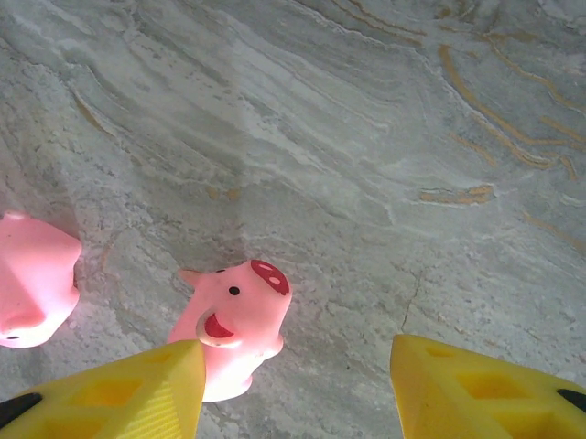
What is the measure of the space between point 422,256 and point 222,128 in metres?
0.083

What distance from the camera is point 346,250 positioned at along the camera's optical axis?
125 millimetres

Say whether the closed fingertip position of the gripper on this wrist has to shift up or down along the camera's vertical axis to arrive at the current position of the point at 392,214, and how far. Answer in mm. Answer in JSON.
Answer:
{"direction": "up", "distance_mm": 37}

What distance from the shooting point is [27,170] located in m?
0.138

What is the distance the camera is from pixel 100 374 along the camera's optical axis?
7.2 cm

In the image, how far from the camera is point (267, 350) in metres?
0.116

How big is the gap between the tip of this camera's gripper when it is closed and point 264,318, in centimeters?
2.2

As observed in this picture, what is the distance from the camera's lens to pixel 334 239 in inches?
4.92

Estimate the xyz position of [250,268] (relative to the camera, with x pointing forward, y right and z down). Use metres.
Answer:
(0.120, -0.015, 0.016)

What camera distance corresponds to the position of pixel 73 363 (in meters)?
0.139

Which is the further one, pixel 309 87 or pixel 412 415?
pixel 309 87

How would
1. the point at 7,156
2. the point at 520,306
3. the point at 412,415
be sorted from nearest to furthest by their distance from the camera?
the point at 412,415 → the point at 520,306 → the point at 7,156

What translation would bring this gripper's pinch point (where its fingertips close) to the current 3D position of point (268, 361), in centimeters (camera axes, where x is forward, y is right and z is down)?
(3.6, -1.0, 1.6)

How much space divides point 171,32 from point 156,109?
2.8cm

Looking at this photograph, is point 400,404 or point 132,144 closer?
point 400,404

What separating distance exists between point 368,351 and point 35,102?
15.6 centimetres

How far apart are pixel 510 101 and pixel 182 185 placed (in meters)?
0.116

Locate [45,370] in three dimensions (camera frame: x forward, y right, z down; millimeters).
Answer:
(140, -99, 60)

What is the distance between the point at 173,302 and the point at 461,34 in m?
0.137

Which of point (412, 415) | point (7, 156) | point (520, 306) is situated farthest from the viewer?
point (7, 156)

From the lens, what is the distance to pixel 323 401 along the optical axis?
128 mm

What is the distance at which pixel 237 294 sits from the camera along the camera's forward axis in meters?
0.114

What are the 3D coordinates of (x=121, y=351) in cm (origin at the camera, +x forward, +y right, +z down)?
(13.6, -6.6, 5.1)

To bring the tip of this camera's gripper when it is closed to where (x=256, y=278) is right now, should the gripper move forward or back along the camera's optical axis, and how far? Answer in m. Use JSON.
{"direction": "forward", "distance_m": 0.024}

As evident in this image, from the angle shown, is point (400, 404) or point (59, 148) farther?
point (59, 148)

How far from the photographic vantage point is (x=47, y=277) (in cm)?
11.9

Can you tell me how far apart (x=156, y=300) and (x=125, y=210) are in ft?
0.117
